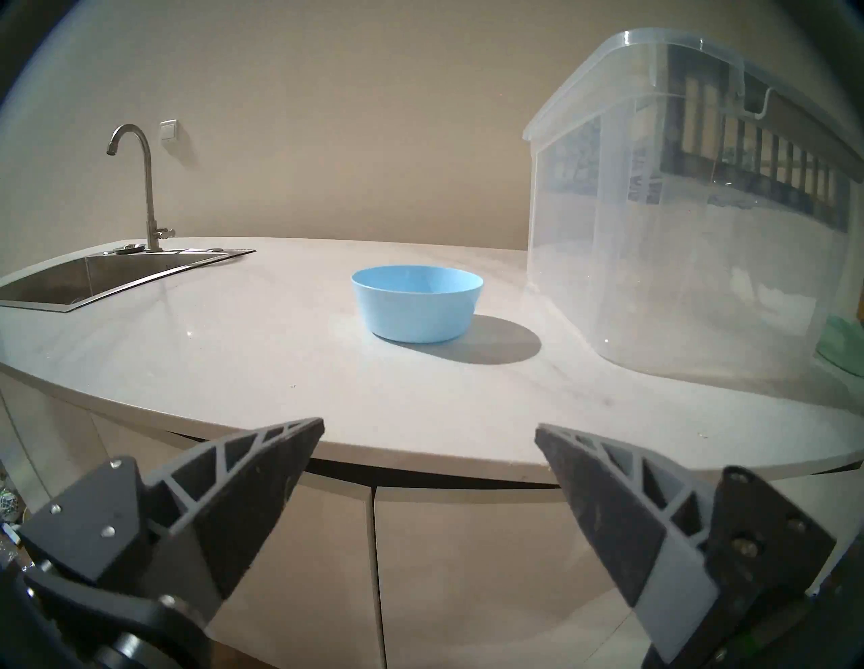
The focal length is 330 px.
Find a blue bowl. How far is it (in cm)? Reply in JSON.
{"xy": [415, 302], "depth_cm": 24.6}
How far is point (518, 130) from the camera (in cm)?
101.4
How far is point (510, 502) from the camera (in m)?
0.15
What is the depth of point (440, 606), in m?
0.17
